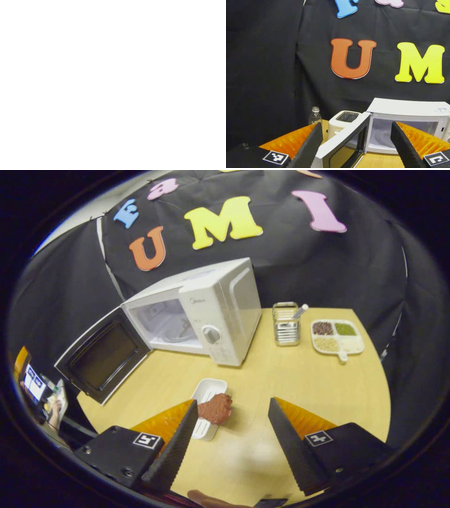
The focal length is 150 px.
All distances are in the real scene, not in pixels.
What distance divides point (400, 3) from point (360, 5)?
0.298 meters

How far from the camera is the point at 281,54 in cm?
87.4

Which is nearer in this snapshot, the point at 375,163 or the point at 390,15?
the point at 375,163

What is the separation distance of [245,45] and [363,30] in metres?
0.768

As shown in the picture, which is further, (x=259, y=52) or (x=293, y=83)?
(x=293, y=83)

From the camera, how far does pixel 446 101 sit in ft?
2.362

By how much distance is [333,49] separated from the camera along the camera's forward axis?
940 millimetres

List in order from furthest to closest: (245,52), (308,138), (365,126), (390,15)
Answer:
(390,15) → (245,52) → (365,126) → (308,138)

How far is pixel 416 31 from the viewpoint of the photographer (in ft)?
2.558

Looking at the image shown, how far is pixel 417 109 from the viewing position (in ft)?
1.655

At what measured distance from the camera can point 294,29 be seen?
36.01 inches

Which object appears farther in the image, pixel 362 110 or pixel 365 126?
pixel 362 110

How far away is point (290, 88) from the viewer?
0.974 meters

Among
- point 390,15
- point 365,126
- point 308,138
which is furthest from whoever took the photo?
point 390,15

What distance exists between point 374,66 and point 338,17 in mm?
485

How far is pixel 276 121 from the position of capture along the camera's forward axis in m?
0.917

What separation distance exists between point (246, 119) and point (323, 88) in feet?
1.901

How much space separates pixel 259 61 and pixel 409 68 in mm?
923

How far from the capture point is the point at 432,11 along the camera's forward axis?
0.719m

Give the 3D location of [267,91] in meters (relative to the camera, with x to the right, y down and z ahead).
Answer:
(-0.449, 0.070, 0.847)

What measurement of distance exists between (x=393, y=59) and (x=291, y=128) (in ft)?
3.006

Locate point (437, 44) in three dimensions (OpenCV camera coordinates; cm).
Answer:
(64.2, -26.8, 73.3)

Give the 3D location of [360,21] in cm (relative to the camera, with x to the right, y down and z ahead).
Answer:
(14.6, -48.1, 88.8)
